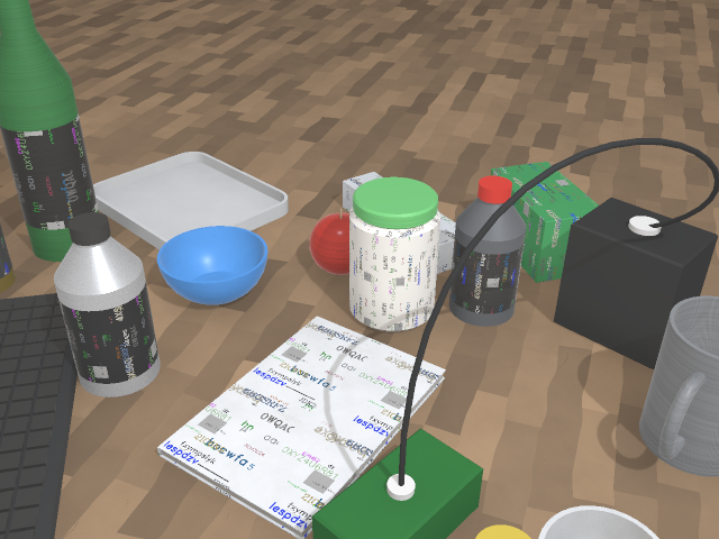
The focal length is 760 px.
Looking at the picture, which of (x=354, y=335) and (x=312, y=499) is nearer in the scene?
(x=312, y=499)

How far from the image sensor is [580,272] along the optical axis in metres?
0.686

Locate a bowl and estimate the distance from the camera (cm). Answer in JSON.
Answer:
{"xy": [214, 263], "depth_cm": 79.8}

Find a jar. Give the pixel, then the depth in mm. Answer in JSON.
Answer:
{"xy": [393, 253], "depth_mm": 664}

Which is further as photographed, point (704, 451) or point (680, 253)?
point (680, 253)

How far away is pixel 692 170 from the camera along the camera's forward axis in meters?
1.022

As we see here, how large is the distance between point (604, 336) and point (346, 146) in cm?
51.5

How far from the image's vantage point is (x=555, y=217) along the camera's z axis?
0.758 meters

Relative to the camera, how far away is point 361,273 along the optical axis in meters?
0.691

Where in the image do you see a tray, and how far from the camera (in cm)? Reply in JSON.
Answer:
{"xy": [188, 198], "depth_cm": 93.9}

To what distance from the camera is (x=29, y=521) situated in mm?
512

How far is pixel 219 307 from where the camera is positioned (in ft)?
2.463

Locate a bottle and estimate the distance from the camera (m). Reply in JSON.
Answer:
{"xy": [492, 258], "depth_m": 0.685}

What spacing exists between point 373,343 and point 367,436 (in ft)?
0.383

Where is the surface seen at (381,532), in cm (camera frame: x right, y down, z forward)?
(1.4, 16.5, 47.5)

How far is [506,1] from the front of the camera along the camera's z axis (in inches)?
70.76

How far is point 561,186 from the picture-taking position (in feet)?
2.673

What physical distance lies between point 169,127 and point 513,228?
2.127 feet

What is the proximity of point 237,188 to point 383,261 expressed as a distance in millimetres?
355

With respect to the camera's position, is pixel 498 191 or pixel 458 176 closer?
pixel 498 191

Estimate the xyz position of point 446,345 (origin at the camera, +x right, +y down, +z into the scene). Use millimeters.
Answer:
(81, 70, 702)
